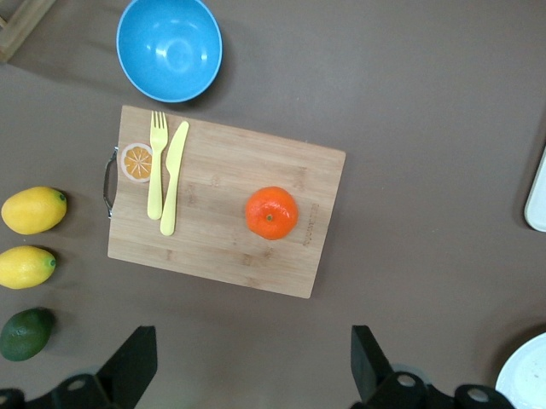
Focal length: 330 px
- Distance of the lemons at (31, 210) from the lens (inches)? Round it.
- Around 18 inches.
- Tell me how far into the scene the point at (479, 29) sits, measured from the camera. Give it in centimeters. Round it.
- I'd estimate 45 centimeters.
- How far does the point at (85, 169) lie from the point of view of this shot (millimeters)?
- The camera is 495 millimeters from the point at (85, 169).
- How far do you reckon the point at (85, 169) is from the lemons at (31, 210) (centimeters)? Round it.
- Around 9 centimeters.
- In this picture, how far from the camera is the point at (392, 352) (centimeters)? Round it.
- Roughly 55 centimeters.
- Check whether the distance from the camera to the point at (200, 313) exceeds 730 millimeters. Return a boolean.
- False
